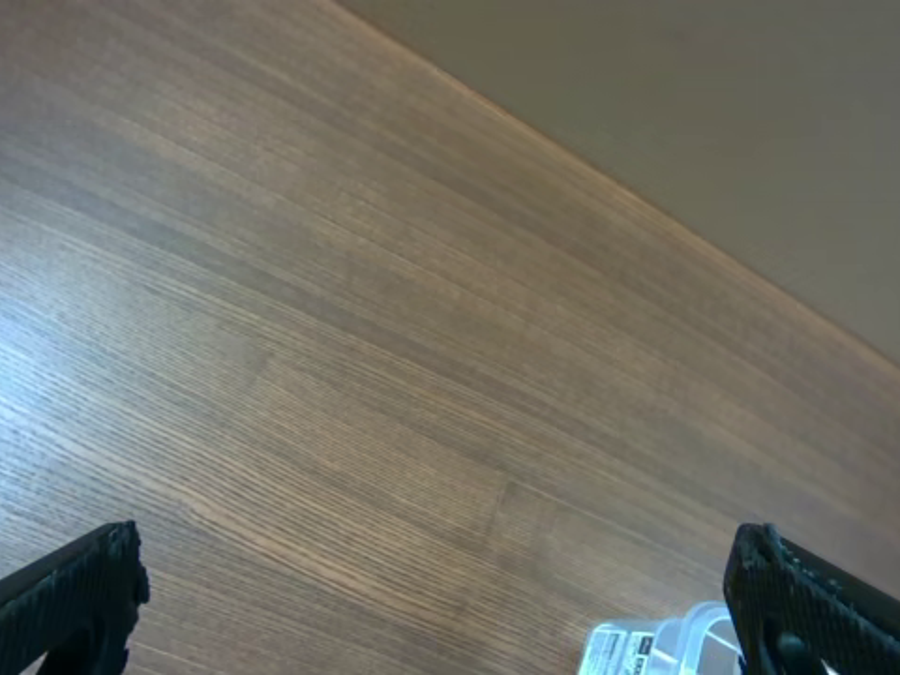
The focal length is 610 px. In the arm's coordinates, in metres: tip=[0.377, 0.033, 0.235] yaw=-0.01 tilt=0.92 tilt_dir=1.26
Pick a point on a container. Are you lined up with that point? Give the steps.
Container: at (685, 645)
Going straight down, the gripper lands at: (258, 586)
Gap right in the picture ≈ 0.182 m
Gap up in the picture ≈ -0.025 m
Picture right, in the arm's axes = (cos(yaw), sin(yaw)) = (cos(-0.01), sin(-0.01)) = (1.000, -0.010)
Picture up, in the arm's axes = (-sin(yaw), cos(yaw)) = (0.010, 1.000)
Move = gap right · picture right + gap up · picture up = 0.182 · (1.000, -0.010) + (-0.025) · (0.010, 1.000) = (0.182, -0.027) m
New position = tip + move = (0.377, 0.033) + (0.182, -0.027) = (0.559, 0.006) m
Distance to move = √(0.182² + (-0.027)²) = 0.184 m
Lined up (within 0.02 m)? 0.184 ≥ 0.02, so no
